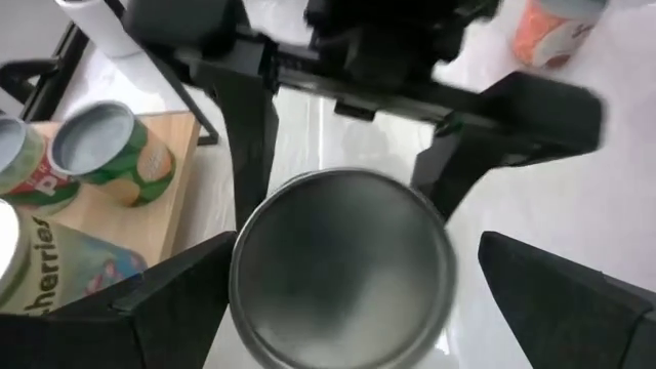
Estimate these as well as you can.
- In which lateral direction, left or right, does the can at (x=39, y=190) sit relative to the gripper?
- left
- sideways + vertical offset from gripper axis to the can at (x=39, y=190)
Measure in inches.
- left 9.3 inches / down 1.3 inches
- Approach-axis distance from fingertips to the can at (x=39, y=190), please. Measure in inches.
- 5.5 inches
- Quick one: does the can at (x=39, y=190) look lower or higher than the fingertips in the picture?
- higher
